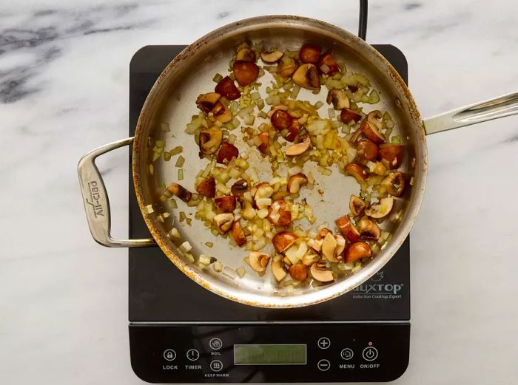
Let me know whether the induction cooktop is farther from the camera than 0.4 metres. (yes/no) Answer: Yes.
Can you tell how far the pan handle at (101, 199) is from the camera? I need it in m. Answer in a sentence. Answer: By my estimate, the pan handle at (101, 199) is 0.754 metres from the camera.
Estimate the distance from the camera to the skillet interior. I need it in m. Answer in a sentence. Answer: The distance from the camera to the skillet interior is 0.816 metres.
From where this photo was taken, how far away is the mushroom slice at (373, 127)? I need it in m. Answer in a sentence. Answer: The camera depth at the mushroom slice at (373, 127) is 0.810 metres.
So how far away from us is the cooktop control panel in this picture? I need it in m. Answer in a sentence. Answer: In camera coordinates, the cooktop control panel has a depth of 0.808 metres.
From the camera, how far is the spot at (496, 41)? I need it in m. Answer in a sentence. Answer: Measured from the camera, the spot at (496, 41) is 0.837 metres away.
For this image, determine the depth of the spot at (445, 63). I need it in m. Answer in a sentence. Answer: The spot at (445, 63) appears at a camera distance of 0.834 metres.
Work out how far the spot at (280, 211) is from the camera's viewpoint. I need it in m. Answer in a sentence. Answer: The spot at (280, 211) appears at a camera distance of 0.809 metres.
